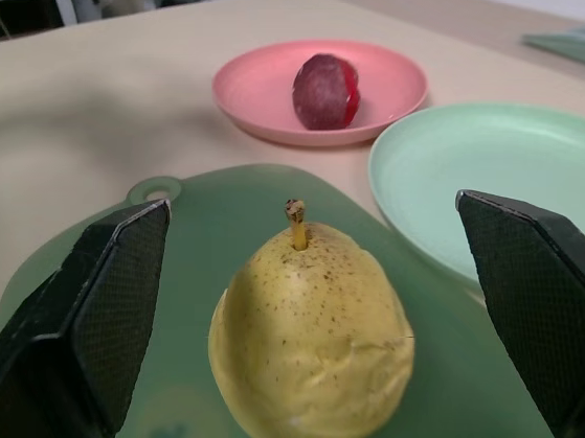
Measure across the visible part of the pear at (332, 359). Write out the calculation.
Physical span ≈ 6.8 cm
Endpoints: (229, 284), (396, 407)
Apparent span = √((396 - 229)² + (407 - 284)²) = 207 px
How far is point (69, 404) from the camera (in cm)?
5.9
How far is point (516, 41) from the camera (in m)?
0.497
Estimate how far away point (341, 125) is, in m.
0.338
